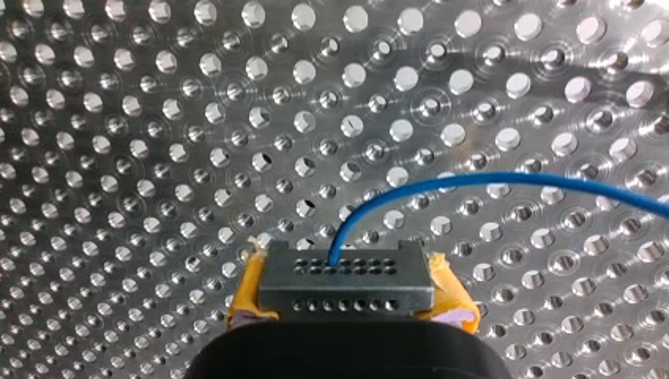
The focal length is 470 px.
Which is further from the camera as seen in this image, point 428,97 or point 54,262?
point 54,262

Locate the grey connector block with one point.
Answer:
(347,275)

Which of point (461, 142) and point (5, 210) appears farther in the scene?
point (5, 210)

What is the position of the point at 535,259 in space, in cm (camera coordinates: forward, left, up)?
(19.9, -8.3, -2.4)

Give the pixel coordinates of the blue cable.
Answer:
(504, 180)

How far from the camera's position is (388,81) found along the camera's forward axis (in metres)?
0.182

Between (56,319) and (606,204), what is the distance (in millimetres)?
300

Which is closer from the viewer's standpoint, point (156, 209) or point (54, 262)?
point (156, 209)

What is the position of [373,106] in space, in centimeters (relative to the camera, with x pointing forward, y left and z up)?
(18.8, -1.4, 3.8)

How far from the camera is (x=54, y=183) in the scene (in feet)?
0.795

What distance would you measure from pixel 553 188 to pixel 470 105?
46 millimetres

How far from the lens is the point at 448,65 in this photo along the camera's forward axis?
6.88 inches

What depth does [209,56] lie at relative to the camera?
0.195 metres

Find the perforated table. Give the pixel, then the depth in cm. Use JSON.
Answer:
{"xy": [156, 119], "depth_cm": 21.3}

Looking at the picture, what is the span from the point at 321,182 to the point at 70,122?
123mm

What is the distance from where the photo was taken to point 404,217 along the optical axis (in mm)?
204

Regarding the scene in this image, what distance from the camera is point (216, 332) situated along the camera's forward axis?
260mm

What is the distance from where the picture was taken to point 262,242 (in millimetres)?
228

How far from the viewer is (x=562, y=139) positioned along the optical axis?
0.579ft

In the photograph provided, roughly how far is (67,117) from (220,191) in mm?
80
